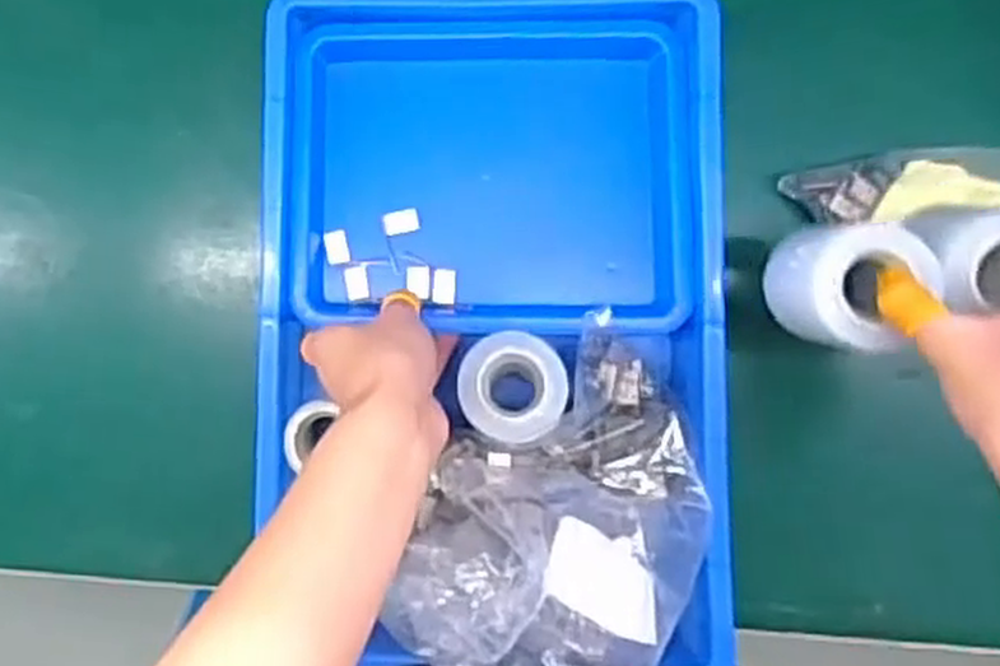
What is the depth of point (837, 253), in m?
0.447
